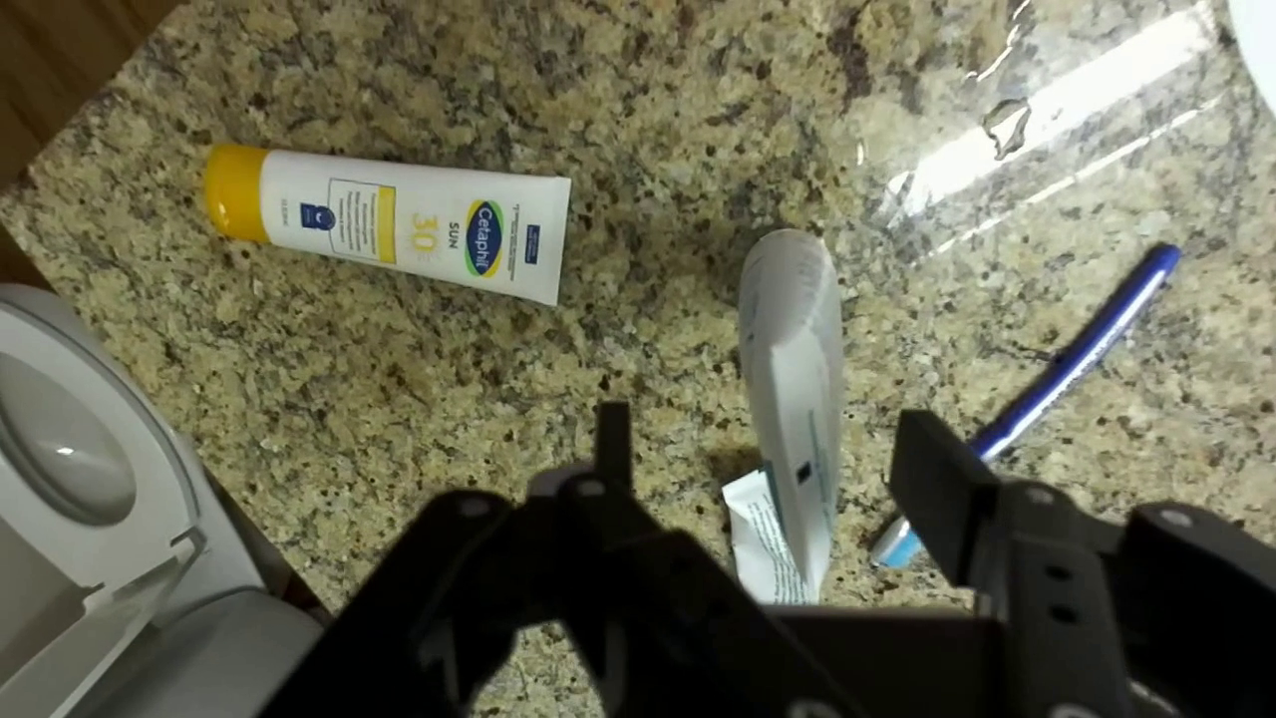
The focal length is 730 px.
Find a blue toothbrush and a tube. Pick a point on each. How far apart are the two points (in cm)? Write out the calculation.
Blue toothbrush: at (897, 546), depth ~ 35.3 cm
Tube: at (454, 225), depth ~ 33.0 cm
Gap in the image plane ~ 25.7 cm
Depth gap = 35.3 - 33.0 = 2.3 cm
Distance = sqrt(gap in the image plane**2 + depth gap**2) = sqrt(25.7**2 + 2.3**2) = 25.8 cm
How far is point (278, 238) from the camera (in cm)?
33.6
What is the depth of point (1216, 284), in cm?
29.5
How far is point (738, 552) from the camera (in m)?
0.36
